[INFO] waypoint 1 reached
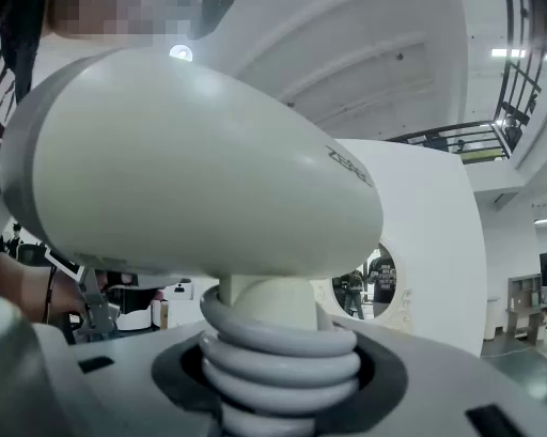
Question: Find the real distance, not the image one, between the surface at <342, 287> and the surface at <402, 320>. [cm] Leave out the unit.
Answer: 46.0

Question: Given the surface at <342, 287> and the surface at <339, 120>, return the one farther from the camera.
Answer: surface at <339, 120>

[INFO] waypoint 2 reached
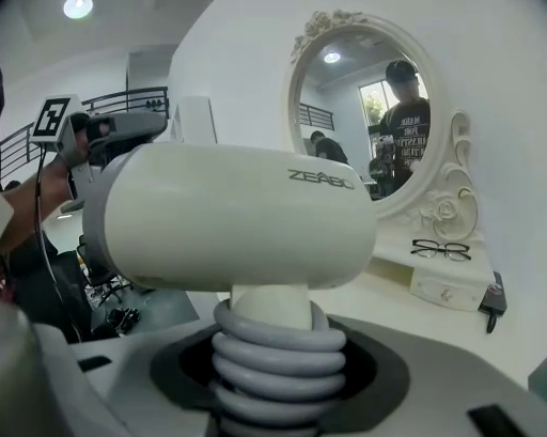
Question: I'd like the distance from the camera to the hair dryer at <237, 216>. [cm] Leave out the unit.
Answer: 6.7

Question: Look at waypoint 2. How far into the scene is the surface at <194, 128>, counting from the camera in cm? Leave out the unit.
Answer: 115.2

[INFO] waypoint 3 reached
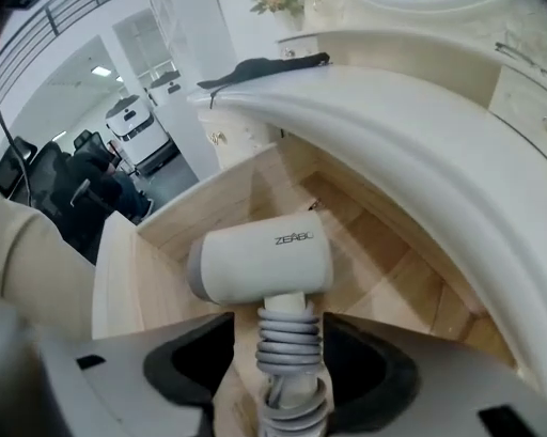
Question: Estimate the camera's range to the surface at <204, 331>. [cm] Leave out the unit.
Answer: 5.9

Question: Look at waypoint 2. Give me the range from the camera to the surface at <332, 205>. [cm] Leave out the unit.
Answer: 7.7

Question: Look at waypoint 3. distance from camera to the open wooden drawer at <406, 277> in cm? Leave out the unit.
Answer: 13.1

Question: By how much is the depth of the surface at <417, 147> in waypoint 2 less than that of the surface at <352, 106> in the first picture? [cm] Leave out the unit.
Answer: 404.3

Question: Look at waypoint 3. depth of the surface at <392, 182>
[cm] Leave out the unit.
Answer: 6.8

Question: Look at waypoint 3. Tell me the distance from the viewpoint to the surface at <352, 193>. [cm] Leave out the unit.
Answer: 20.1

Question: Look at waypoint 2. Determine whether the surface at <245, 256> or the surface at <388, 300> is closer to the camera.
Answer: surface at <245, 256>

